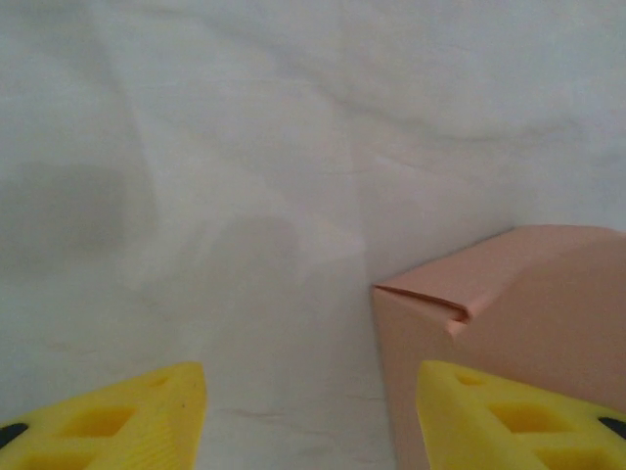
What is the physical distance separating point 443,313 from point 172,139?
0.09 meters

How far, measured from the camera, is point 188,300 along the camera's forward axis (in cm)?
10.6

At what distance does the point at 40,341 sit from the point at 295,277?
2.72 inches

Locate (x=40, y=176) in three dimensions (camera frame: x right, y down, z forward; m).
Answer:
(-0.061, -0.014, 0.086)

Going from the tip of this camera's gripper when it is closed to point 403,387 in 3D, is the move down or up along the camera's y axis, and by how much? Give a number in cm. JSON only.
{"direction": "down", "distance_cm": 1.9}

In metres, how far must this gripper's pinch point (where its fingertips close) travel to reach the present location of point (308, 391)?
0.04

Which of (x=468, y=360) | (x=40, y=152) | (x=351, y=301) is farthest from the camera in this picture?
(x=351, y=301)

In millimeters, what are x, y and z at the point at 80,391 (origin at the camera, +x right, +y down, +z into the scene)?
(-56, 38, 93)

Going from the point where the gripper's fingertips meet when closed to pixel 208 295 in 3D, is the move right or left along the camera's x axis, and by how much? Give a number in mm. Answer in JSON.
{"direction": "left", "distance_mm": 29}

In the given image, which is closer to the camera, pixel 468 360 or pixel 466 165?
pixel 468 360

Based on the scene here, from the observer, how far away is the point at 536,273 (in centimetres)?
13.0

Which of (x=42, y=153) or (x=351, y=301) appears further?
(x=351, y=301)

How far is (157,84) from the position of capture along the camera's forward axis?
99 millimetres

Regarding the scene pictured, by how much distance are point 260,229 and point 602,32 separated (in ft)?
0.82

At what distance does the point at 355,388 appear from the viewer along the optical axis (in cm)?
14.0

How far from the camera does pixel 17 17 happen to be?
0.08 meters

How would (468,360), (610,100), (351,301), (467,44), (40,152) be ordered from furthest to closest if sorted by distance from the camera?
(610,100), (467,44), (351,301), (468,360), (40,152)

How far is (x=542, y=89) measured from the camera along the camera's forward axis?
0.20 meters

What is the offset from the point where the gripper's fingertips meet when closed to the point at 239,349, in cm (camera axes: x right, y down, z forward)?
(-2.1, -0.1, 2.2)

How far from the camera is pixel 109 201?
0.09 meters

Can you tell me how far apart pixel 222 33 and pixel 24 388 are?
4.02 inches

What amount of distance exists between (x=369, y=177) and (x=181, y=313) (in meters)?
0.08

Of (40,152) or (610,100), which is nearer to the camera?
(40,152)

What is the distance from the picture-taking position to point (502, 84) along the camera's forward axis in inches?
7.00

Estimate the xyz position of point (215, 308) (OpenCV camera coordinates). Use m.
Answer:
(-0.026, 0.021, 0.110)

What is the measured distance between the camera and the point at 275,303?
12.1 cm

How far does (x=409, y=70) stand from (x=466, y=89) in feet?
0.11
